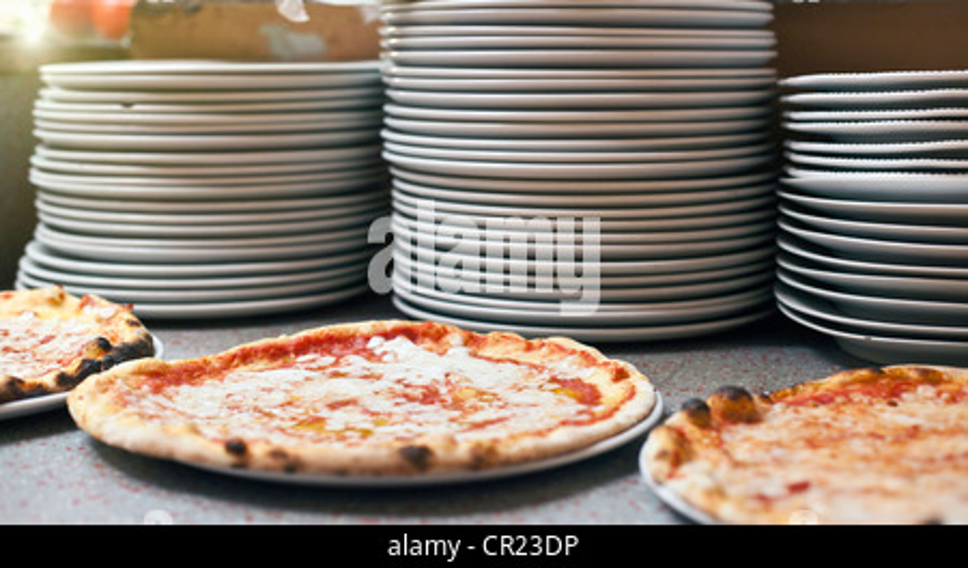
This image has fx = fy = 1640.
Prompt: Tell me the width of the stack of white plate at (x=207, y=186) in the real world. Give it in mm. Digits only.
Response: 264

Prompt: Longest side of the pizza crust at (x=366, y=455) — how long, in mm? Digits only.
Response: 319

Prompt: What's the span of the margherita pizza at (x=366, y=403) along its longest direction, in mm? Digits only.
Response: 348

